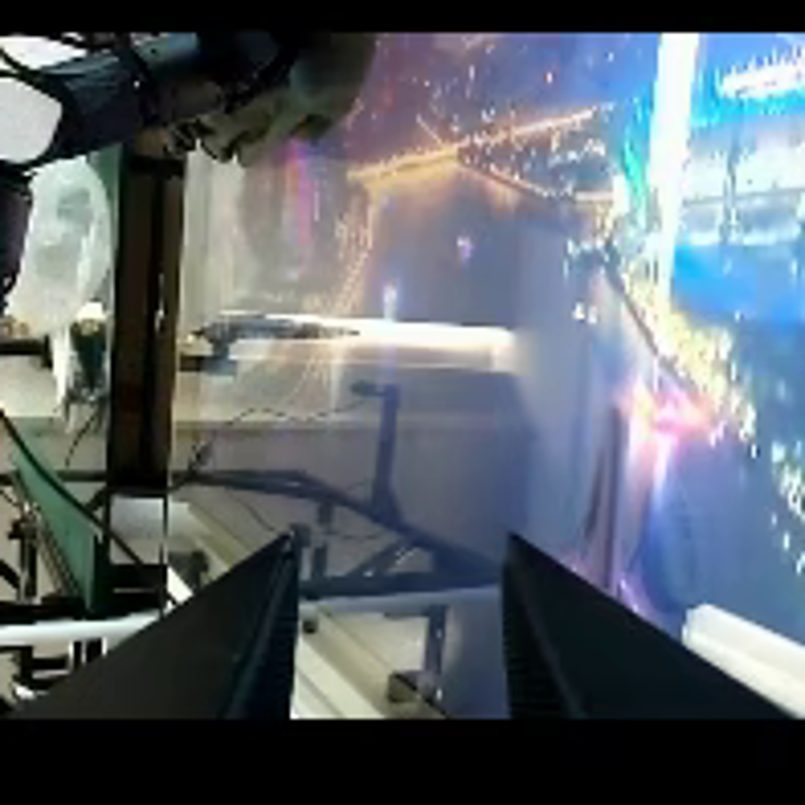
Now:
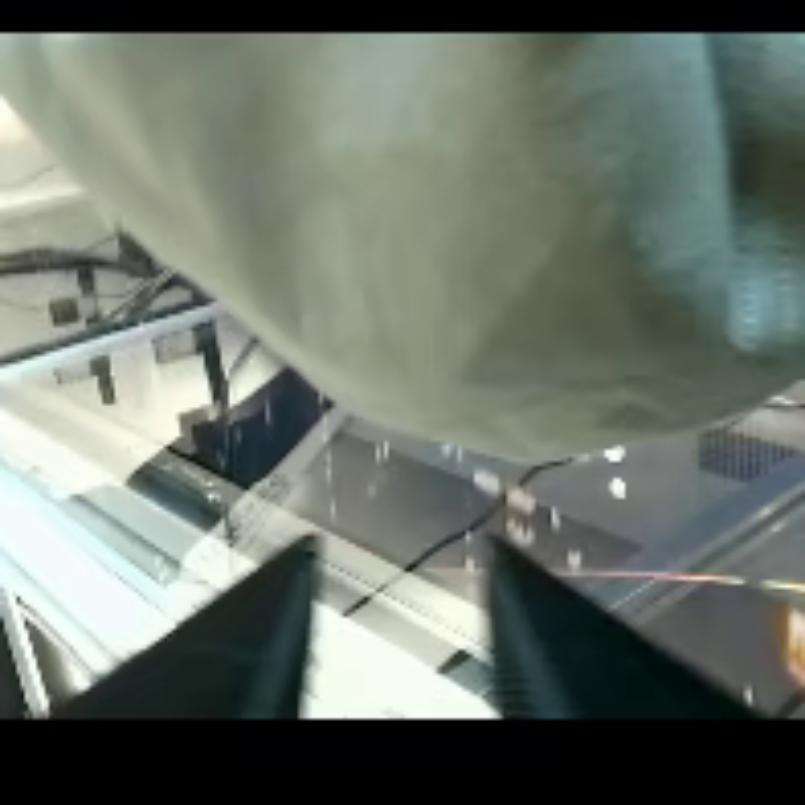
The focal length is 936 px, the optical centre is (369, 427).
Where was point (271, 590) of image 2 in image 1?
on the gripper
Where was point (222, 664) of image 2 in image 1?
on the gripper
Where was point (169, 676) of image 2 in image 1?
on the gripper
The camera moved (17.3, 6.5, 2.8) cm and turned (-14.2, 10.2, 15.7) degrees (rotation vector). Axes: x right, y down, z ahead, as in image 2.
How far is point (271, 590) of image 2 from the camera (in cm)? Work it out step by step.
In image 1: it moves with the camera, so can't triangulate
Estimated depth ≈ 13.8 cm
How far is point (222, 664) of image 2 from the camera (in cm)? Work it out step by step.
In image 1: it moves with the camera, so can't triangulate
Estimated depth ≈ 11.3 cm
